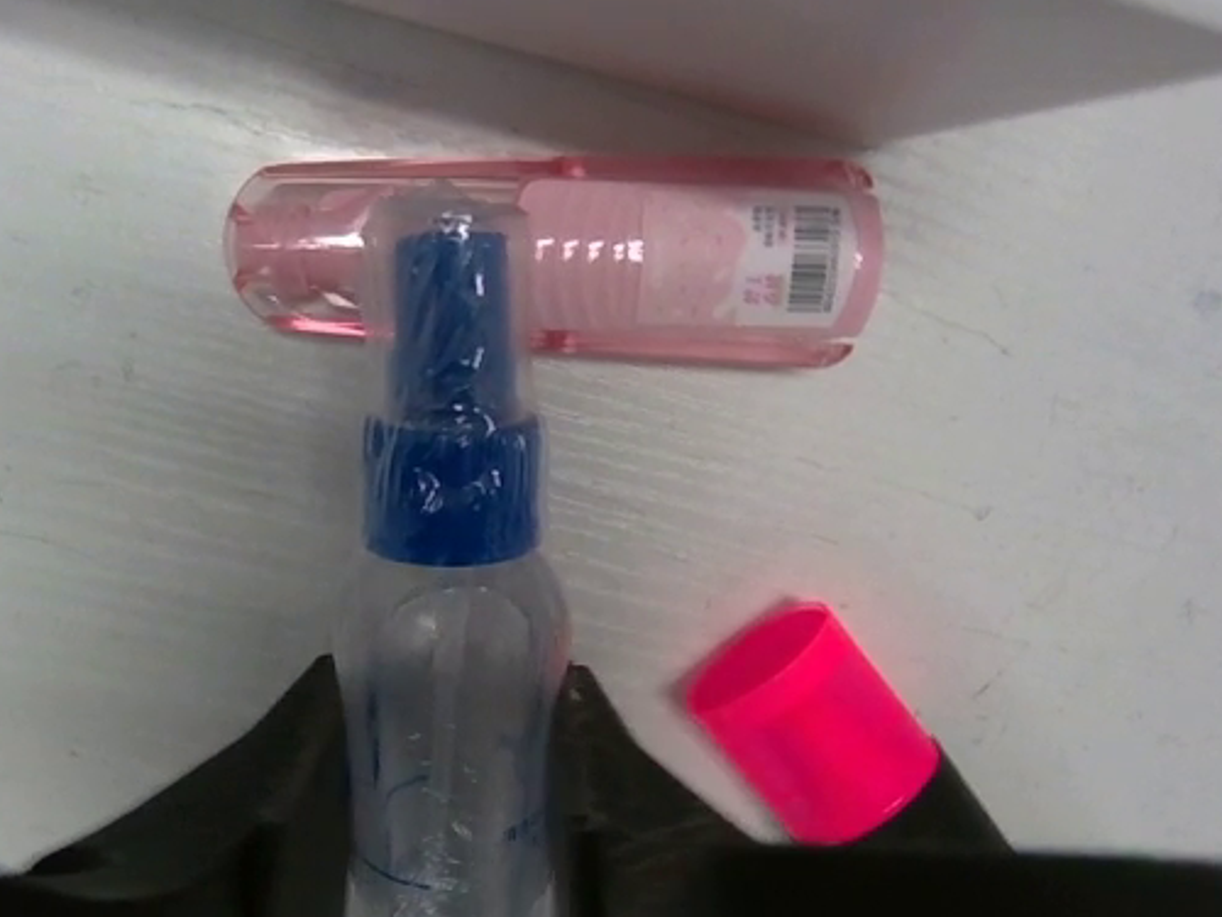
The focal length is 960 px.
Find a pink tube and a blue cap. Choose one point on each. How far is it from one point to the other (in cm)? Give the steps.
Pink tube: pixel (741, 262), depth: about 12.3 cm
Blue cap: pixel (453, 446), depth: about 11.2 cm
Gap in the image plane: about 4.4 cm
Depth gap = 12.3 - 11.2 = 1.1 cm
Straight-line distance = sqrt(gap in the image plane^2 + depth gap^2) = sqrt(4.4^2 + 1.1^2) = 4.5 cm
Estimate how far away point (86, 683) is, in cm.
14.9
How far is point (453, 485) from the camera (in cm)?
11.3
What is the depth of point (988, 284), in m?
0.14
